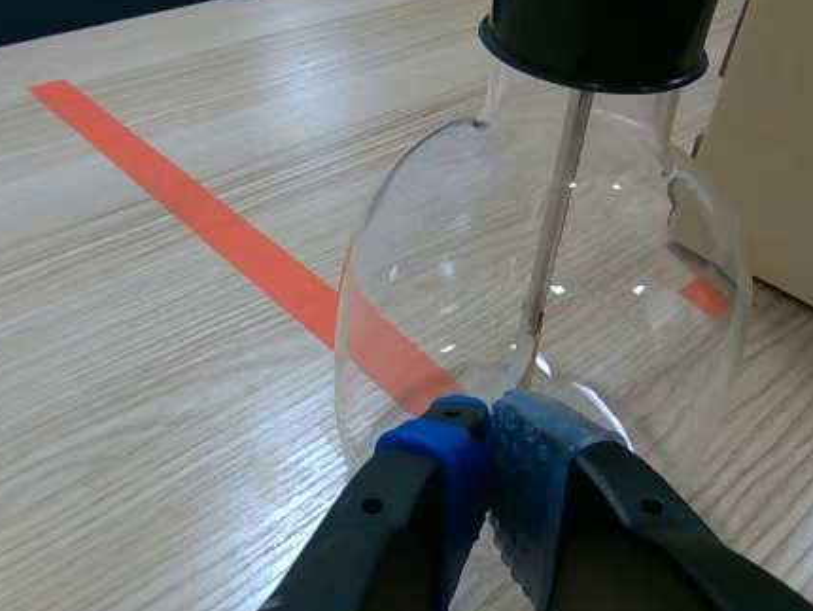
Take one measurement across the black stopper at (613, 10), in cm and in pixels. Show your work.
True size ≈ 3.6 cm
Edges: (492, 10), (713, 10)
Size in pixels = 713 − 492 = 221 px
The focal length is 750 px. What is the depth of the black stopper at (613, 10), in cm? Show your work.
Depth = focal length × true size ÷ size in pixels = 750 × 3.6 ÷ 221 = 12.2 cm
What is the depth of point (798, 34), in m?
0.23
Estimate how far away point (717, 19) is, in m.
0.49
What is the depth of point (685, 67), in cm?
12.3
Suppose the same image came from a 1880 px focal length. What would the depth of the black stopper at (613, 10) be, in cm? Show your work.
Depth = focal length × true size ÷ size in pixels = 1880 × 3.6 ÷ 221 = 30.6 cm
